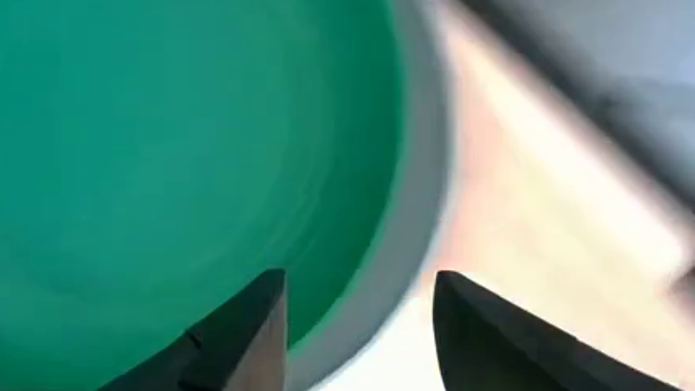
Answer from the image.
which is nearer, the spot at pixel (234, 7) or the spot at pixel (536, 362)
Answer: Comparing how far the spot at pixel (234, 7) and the spot at pixel (536, 362) are from the camera, the nearer is the spot at pixel (536, 362).
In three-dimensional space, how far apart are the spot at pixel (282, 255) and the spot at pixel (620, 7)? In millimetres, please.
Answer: The distance from the spot at pixel (282, 255) to the spot at pixel (620, 7) is 183 millimetres.
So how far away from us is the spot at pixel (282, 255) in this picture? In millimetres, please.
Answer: The camera depth at the spot at pixel (282, 255) is 229 millimetres.
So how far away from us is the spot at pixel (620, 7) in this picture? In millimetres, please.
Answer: The z-distance from the camera to the spot at pixel (620, 7) is 240 millimetres.
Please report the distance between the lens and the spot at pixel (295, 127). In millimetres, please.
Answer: Seen from the camera, the spot at pixel (295, 127) lies at a depth of 234 millimetres.
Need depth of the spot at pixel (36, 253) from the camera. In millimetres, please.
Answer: The camera depth at the spot at pixel (36, 253) is 234 millimetres.
